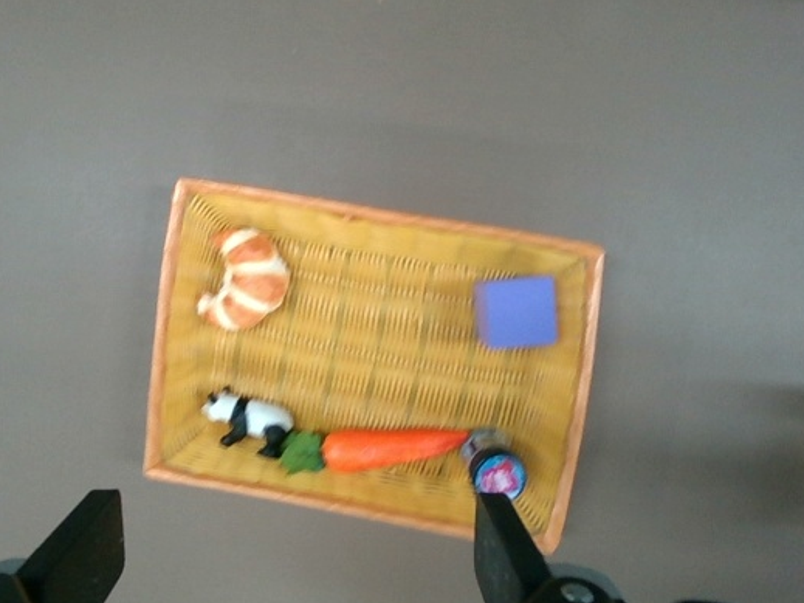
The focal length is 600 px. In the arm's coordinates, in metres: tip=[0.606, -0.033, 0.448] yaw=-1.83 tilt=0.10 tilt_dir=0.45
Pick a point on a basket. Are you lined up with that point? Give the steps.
Basket: pixel (371, 344)
Going straight down, the gripper lands at: (355, 355)
Gap right in the image: about 0.016 m
Gap up in the image: about 0.011 m
Image right, in the arm's axes = (cos(yaw), sin(yaw)) = (cos(-1.83), sin(-1.83)) = (-0.256, -0.967)
Image up, in the arm's axes = (-sin(yaw), cos(yaw)) = (0.967, -0.256)
Move = gap right * image right + gap up * image up = 0.016 * (-0.256, -0.967) + 0.011 * (0.967, -0.256) = (0.007, -0.018) m
New position = tip + move = (0.606, -0.033) + (0.007, -0.018) = (0.613, -0.051) m
Length of the move = sqrt(0.007^2 + (-0.018)^2) = 0.019 m
Lined up (within 0.02 m)? 0.019 < 0.02, so yes
